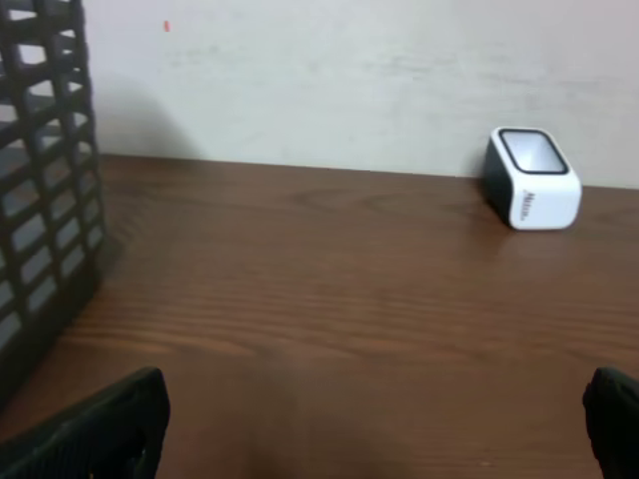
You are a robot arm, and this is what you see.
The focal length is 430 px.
- gripper lateral delta to the white boxy barcode scanner: 173 mm to the right
- gap fingertips the basket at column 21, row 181: 239 mm
- the white boxy barcode scanner ahead of fingertips along the gripper's axis: 380 mm
